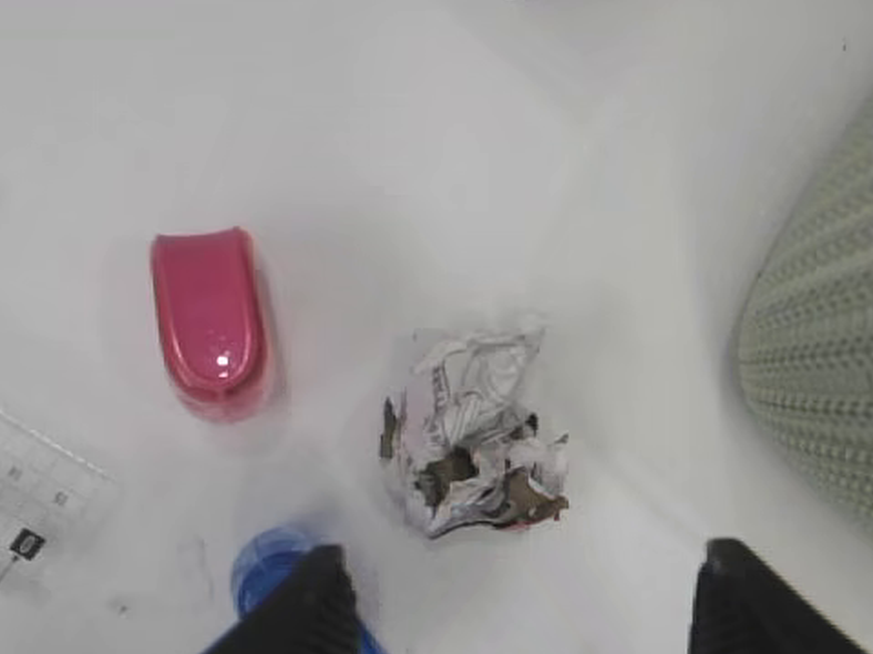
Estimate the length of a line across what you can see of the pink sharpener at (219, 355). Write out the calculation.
True size: about 3.7 cm
Edge pixels: (202, 234), (229, 422)
Size in pixels = sqrt((229 - 202)^2 + (422 - 234)^2) = 190 px
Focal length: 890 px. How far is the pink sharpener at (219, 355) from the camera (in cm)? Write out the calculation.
Depth = focal length * true size / size in pixels = 890 * 3.7 / 190 = 17.3 cm
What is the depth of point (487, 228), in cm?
22.1
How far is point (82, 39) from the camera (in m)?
0.199
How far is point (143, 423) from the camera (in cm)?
19.8
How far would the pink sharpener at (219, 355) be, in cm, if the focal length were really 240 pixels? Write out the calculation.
Depth = focal length * true size / size in pixels = 240 * 3.7 / 190 = 4.7 cm
